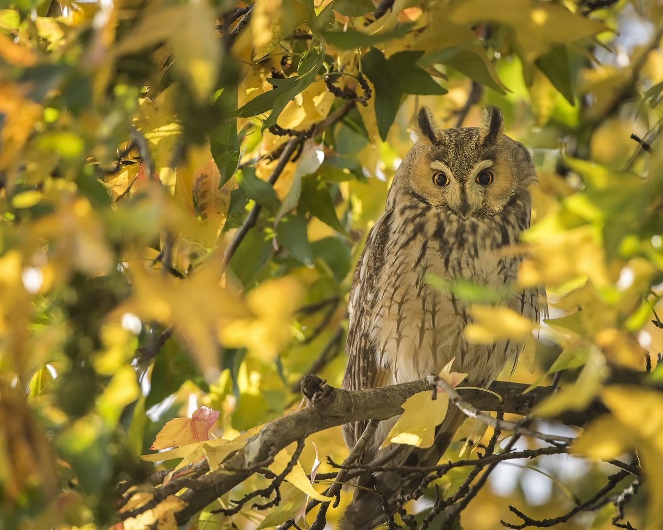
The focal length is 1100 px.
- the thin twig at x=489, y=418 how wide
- 5 mm.
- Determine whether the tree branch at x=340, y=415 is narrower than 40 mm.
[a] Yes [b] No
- a
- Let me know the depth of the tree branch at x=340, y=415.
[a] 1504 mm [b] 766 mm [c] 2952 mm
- b
